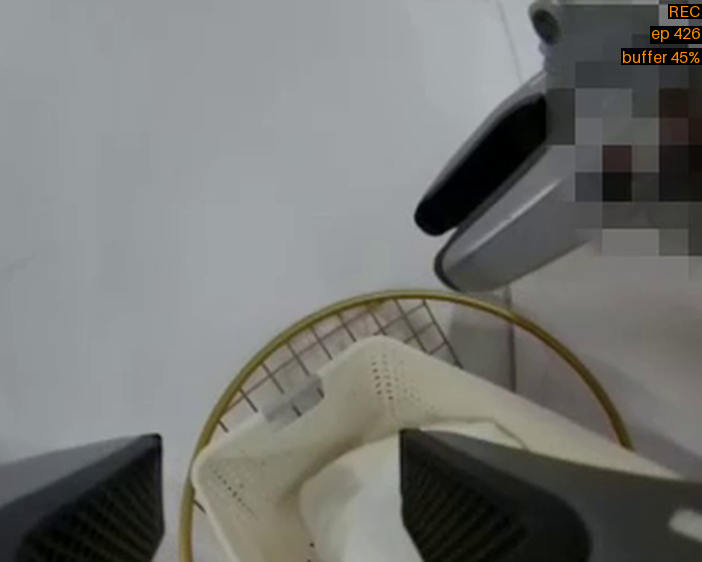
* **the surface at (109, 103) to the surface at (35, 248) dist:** 17 cm
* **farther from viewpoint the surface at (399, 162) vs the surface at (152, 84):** the surface at (399, 162)
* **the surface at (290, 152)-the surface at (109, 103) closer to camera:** the surface at (109, 103)
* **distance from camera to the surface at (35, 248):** 26 cm
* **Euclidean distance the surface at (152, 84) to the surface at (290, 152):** 16 cm
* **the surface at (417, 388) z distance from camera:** 36 cm
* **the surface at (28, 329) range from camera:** 27 cm
